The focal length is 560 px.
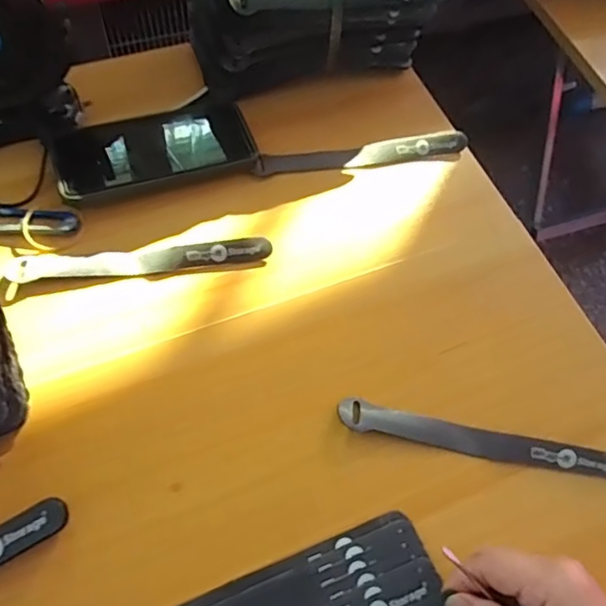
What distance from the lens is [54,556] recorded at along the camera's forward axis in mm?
338

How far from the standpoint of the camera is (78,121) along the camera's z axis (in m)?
0.482

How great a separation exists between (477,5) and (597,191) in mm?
489

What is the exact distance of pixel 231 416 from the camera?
379mm

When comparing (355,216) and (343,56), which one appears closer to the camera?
(355,216)

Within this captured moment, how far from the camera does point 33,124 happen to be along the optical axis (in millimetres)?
455

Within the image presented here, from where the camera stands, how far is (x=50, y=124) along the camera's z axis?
46.6cm

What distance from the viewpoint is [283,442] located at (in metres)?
0.378

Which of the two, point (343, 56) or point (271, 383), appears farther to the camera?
point (343, 56)

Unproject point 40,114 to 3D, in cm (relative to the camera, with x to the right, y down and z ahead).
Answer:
(-21.7, -15.6, 45.6)

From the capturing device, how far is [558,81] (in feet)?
3.004

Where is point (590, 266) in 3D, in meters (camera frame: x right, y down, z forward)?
(0.574, -0.073, 1.124)

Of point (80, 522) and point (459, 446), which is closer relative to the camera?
point (80, 522)

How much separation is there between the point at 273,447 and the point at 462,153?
1.035ft

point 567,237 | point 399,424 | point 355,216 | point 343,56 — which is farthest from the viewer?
point 567,237

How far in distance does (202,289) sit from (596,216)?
89.1cm

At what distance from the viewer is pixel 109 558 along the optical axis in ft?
1.128

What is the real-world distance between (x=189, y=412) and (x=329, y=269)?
0.510ft

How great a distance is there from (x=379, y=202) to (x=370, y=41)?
16.3 centimetres

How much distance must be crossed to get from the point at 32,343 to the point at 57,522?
131 mm

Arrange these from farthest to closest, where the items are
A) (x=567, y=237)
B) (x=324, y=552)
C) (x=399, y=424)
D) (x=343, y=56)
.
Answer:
(x=567, y=237) > (x=343, y=56) > (x=399, y=424) > (x=324, y=552)

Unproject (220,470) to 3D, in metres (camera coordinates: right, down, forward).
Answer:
(-0.055, 0.110, 0.367)

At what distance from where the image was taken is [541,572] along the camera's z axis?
29.0 cm
